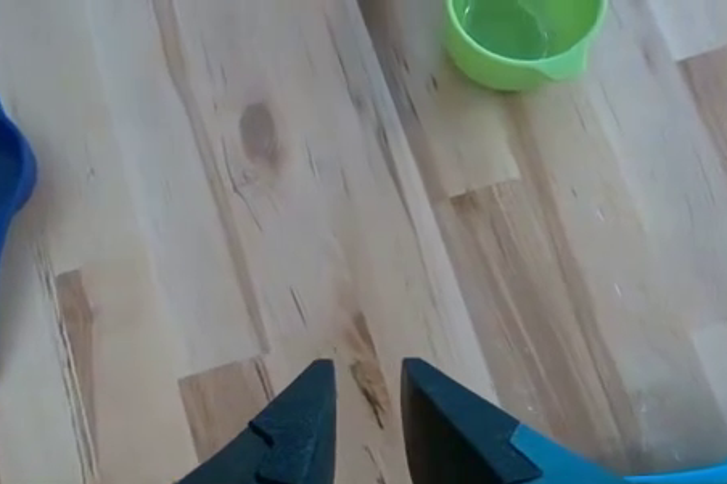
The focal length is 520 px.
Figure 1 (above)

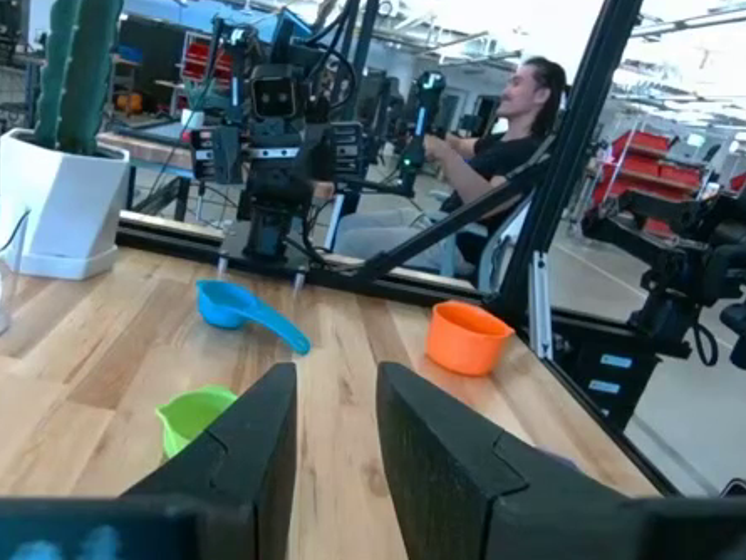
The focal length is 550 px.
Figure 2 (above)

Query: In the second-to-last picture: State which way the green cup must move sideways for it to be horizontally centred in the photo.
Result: left
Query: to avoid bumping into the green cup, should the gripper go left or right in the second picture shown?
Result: right
